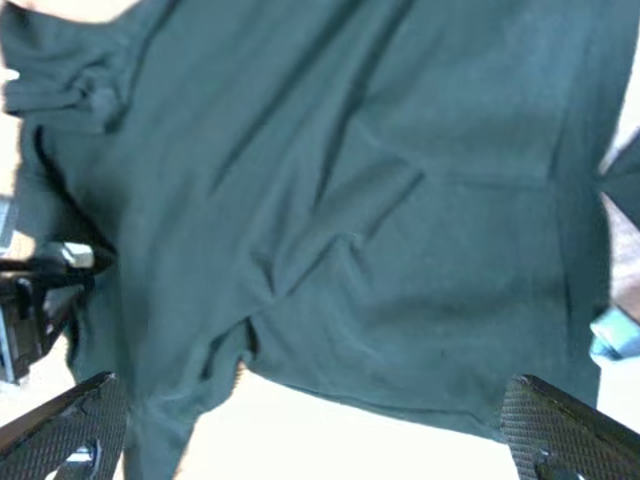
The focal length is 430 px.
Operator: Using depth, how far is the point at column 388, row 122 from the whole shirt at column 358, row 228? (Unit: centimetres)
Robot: I'd say 7.2 centimetres.
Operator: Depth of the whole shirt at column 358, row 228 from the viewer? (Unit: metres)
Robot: It's 0.291 metres away.
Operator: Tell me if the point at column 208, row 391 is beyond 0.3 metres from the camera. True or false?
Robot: true
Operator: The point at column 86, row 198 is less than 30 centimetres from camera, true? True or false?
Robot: false
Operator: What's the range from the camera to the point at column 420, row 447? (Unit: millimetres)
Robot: 305 millimetres from the camera.
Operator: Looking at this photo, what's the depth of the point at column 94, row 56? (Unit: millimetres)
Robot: The point at column 94, row 56 sits about 373 millimetres away.
